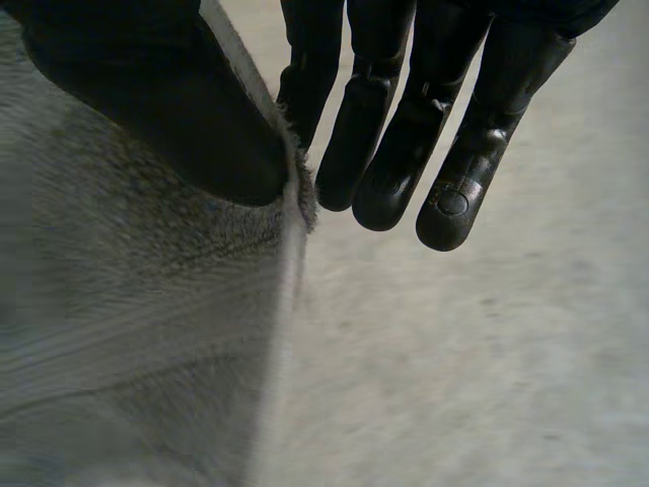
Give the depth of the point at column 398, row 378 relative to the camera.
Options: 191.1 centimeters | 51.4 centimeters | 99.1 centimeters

51.4 centimeters

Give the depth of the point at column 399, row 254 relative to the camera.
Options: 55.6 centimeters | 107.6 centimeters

55.6 centimeters

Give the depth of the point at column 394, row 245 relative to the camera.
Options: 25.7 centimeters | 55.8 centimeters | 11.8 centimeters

55.8 centimeters

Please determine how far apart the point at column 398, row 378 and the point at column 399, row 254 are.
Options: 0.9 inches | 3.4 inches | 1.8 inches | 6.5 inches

6.5 inches

